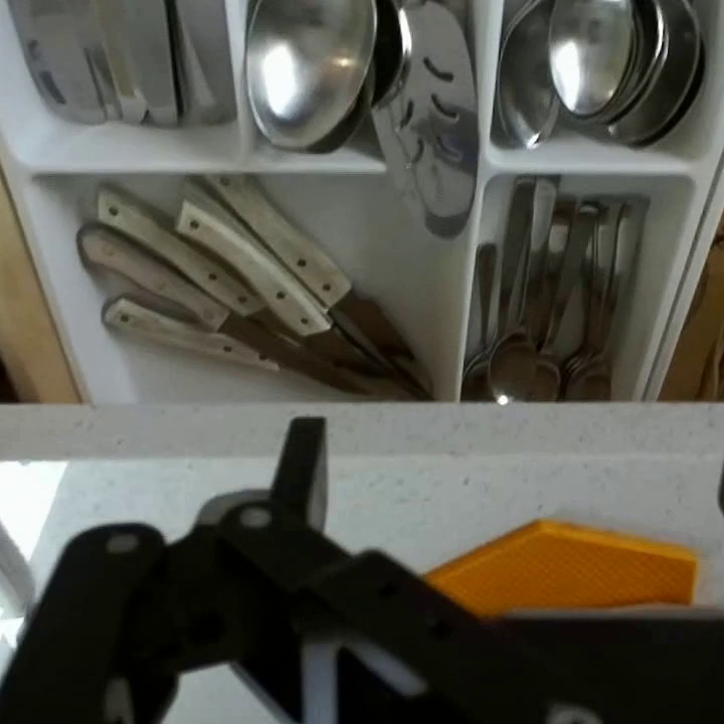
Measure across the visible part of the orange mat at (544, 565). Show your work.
Actual size: about 14.7 cm
Endpoints: (430, 572), (696, 557)
Apparent size = sqrt((696 - 430)^2 + (572 - 557)^2) = 266 px
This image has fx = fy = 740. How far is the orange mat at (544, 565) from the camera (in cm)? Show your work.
Distance from the camera = focal length * actual size / apparent size = 740 * 14.7 / 266 = 40.9 cm
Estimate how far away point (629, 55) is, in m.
0.344
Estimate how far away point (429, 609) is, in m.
0.088
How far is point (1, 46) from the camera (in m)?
0.353
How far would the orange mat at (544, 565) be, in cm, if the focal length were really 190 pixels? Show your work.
Distance from the camera = focal length * actual size / apparent size = 190 * 14.7 / 266 = 10.5 cm
